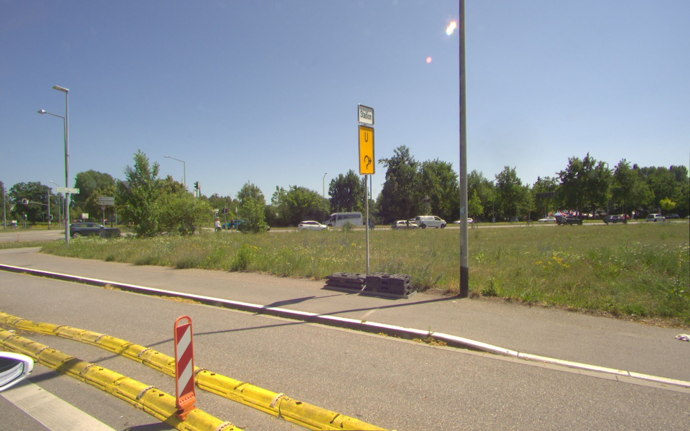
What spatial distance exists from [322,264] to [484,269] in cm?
421

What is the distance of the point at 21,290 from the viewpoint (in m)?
8.24

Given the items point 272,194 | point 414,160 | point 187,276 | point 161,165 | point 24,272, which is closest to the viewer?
point 187,276

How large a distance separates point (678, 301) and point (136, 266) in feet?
43.1

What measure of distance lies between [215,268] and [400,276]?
5.95 meters

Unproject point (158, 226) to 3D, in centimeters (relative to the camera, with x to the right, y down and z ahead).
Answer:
(-1284, 25, 2428)

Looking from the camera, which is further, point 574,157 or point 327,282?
point 574,157

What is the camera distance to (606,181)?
51528 mm

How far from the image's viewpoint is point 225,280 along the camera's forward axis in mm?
8537

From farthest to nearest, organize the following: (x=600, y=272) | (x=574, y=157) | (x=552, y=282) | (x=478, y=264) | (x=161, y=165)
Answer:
1. (x=574, y=157)
2. (x=161, y=165)
3. (x=478, y=264)
4. (x=600, y=272)
5. (x=552, y=282)

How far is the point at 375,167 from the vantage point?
728 cm

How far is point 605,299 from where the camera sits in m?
5.80

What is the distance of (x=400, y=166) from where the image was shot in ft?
146

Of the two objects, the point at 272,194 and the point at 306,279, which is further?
the point at 272,194

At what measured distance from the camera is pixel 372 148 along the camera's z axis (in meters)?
7.18

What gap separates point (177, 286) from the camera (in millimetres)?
7981

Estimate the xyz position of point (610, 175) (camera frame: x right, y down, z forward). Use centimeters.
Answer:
(3920, -663, 5224)

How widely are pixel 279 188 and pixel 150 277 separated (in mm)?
62544

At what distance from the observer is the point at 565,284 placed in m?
6.86

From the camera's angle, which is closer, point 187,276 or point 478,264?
point 187,276

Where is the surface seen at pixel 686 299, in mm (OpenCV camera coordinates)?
(5315, 1150, 5491)

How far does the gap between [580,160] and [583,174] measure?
2794 millimetres

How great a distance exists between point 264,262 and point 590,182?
57.0m
